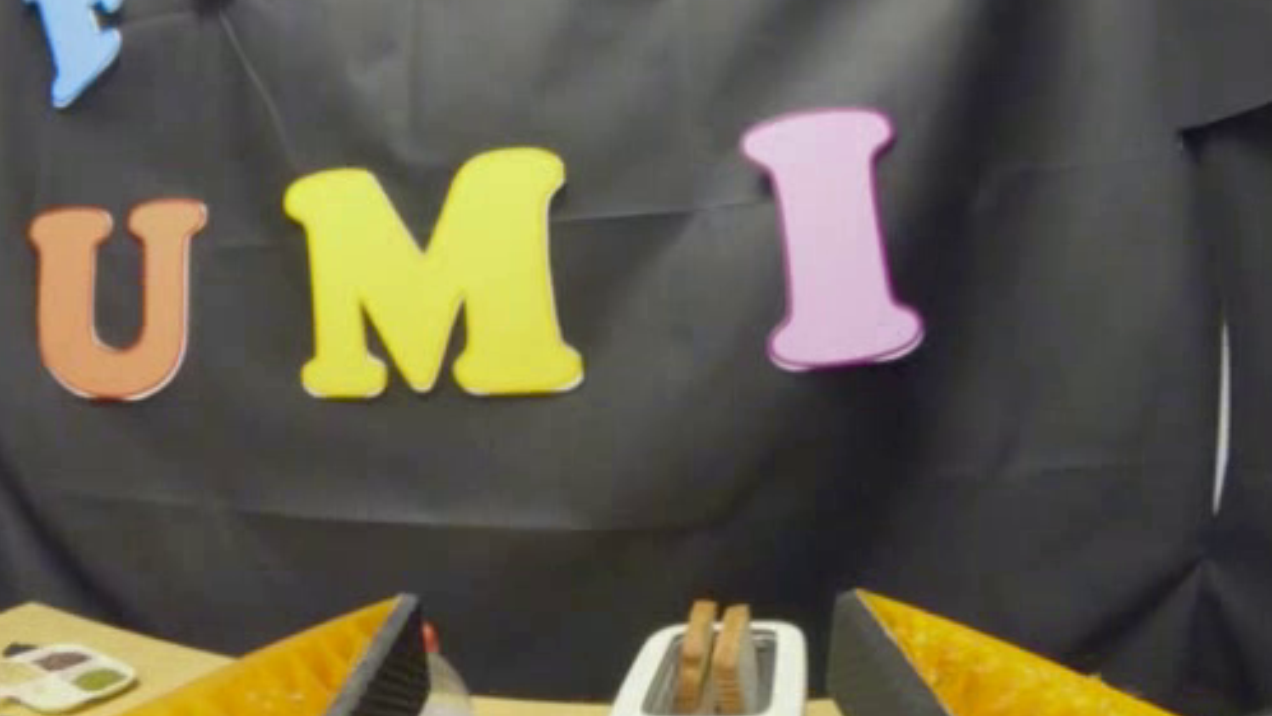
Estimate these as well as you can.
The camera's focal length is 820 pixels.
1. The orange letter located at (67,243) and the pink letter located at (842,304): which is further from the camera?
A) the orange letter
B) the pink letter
A
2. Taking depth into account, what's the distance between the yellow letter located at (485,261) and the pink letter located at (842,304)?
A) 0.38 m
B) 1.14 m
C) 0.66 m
A
